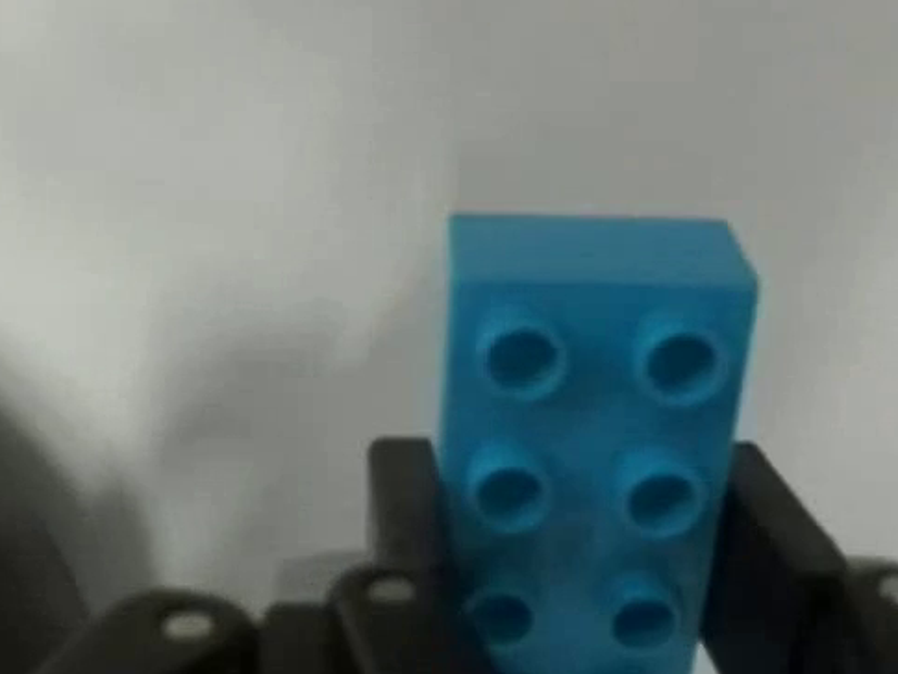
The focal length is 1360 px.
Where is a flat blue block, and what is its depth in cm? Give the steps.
Position in the image: (600, 417)
Edges: (438, 476), (722, 494)
Size in pixels = √((722 − 438)² + (494 − 476)²) = 285 px
Physical size ≈ 3.2 cm
Distance from the camera = focal length × physical size ÷ size in pixels = 1360 × 3.2 ÷ 285 = 15.3 cm
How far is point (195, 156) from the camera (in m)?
0.193
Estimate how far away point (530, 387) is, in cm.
14.6
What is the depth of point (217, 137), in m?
0.191
